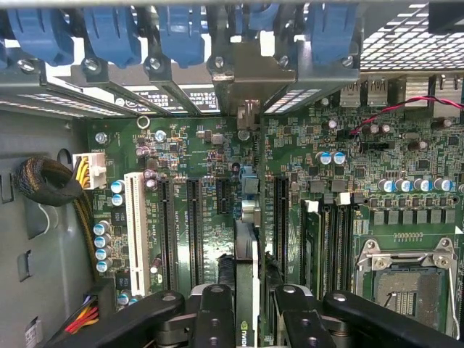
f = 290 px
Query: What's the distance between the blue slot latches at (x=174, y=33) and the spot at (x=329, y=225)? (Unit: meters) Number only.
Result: 0.173
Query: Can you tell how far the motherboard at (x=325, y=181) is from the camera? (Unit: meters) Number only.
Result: 0.203
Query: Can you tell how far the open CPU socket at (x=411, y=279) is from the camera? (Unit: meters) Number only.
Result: 0.211
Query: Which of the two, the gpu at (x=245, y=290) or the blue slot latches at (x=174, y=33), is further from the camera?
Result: gpu
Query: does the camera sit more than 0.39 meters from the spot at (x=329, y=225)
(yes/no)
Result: no
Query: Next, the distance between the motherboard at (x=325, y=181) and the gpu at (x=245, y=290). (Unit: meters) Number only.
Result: 0.109
